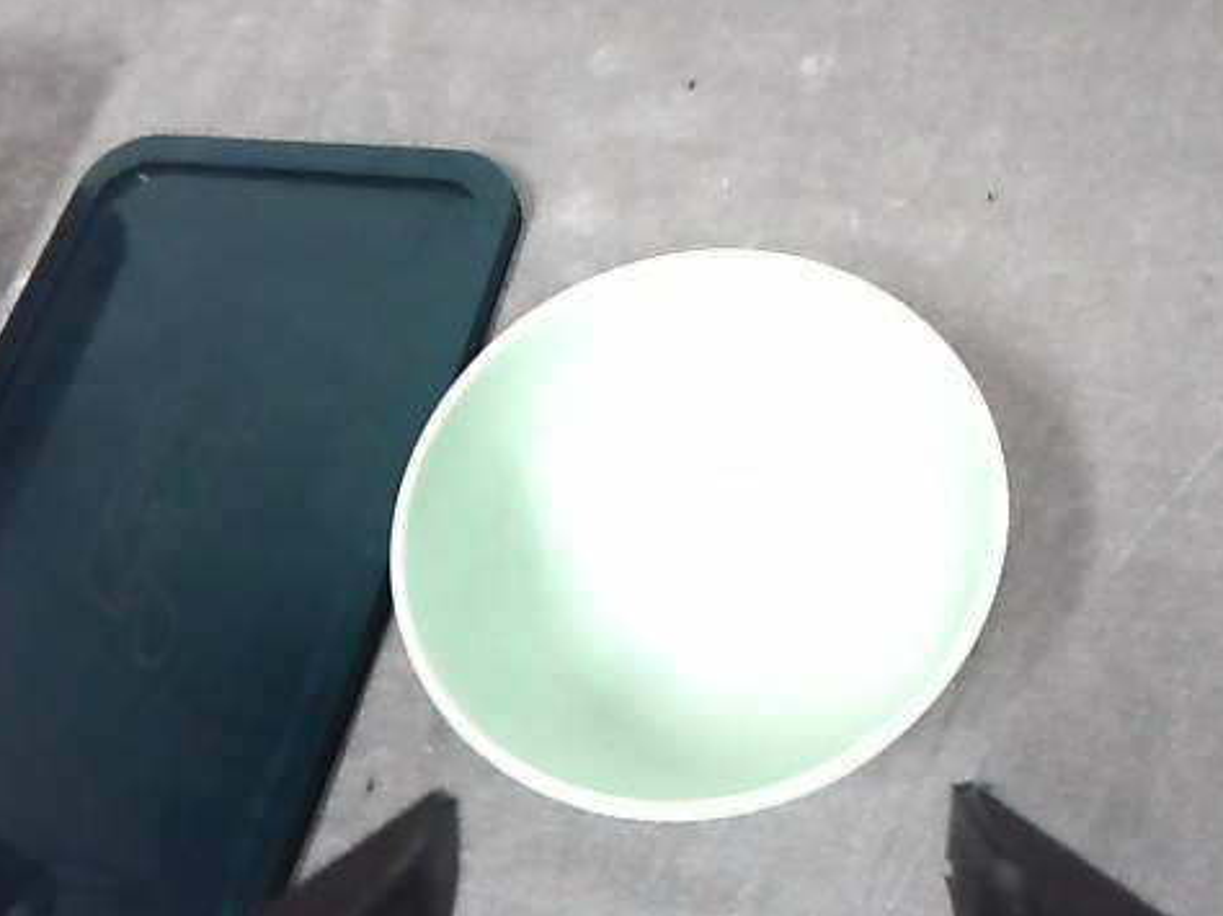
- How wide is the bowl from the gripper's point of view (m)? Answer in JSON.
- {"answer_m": 0.139}
